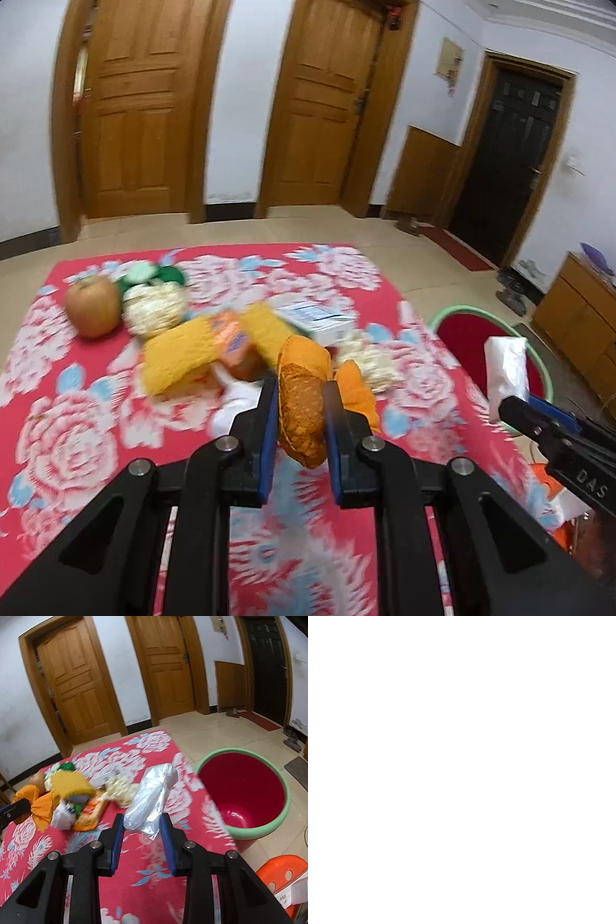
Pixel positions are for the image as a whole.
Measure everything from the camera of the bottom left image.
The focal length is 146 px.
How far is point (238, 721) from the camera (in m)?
1.63
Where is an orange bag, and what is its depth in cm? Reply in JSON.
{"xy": [41, 808], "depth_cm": 15.2}
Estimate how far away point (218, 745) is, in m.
1.29
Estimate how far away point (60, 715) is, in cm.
181.6
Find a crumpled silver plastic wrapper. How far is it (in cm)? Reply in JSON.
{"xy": [153, 798], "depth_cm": 12.2}
